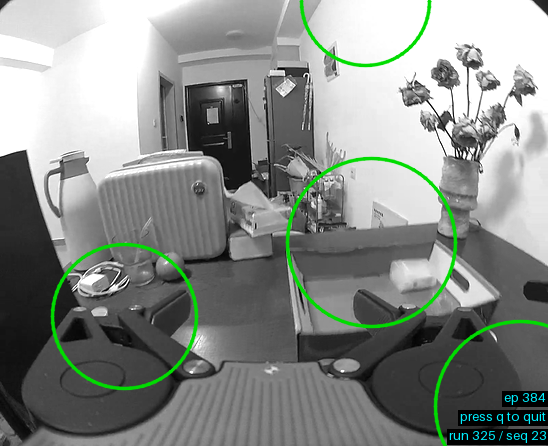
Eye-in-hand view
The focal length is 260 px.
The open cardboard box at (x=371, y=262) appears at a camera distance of 484 millimeters.
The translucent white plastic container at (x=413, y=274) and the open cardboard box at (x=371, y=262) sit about 92 millimeters from each other.
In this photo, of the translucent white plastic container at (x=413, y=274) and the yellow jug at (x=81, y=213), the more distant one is the yellow jug.
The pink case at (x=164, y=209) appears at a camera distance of 527 millimeters.
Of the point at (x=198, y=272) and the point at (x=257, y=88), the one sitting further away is the point at (x=257, y=88).
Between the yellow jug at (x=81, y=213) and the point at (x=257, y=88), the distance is 4546 millimeters.
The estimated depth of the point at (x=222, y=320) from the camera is 397 millimeters.
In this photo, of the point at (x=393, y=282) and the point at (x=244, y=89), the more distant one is the point at (x=244, y=89).
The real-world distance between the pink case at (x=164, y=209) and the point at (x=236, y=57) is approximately 4660 millimeters.
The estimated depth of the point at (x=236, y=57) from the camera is 3957 millimeters.
